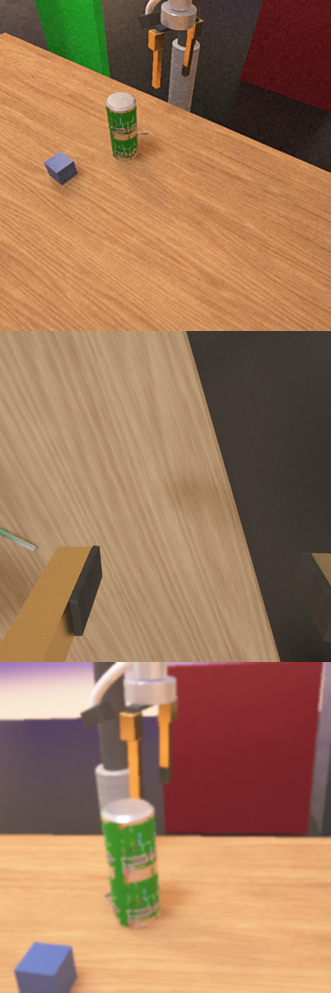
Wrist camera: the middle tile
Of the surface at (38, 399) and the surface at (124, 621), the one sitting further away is the surface at (124, 621).
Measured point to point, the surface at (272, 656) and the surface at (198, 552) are 4.3 inches apart.
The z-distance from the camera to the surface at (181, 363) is 6.3 inches.
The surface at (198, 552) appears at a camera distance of 8.0 inches.
